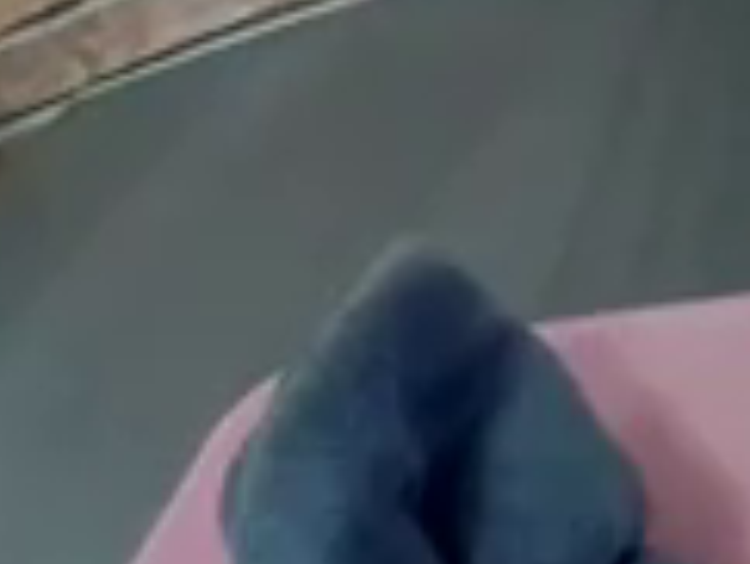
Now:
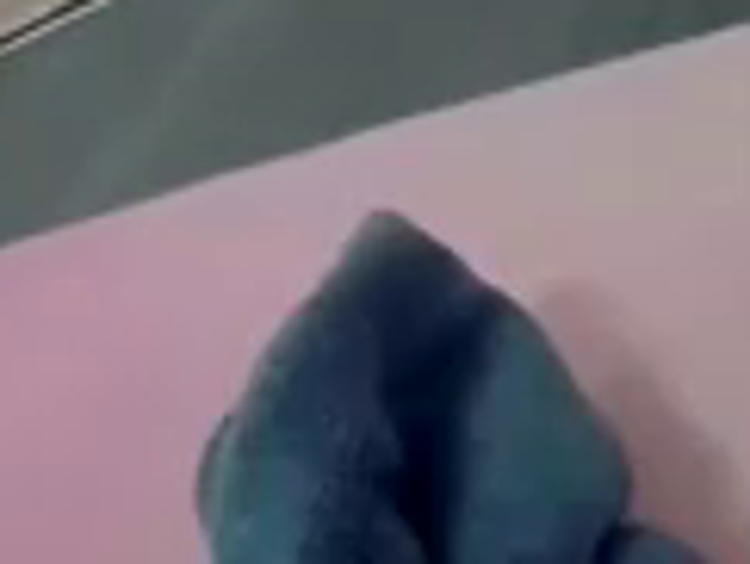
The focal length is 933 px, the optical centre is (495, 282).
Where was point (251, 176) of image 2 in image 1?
out of view
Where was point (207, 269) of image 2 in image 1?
out of view
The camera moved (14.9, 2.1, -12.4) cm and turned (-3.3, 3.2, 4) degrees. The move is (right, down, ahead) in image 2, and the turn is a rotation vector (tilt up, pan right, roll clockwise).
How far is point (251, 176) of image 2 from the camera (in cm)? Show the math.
Match in image 1: out of view, so can't triangulate
Depth ≈ 30.6 cm
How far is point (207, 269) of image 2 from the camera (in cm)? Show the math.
Match in image 1: out of view, so can't triangulate
Depth ≈ 27.2 cm
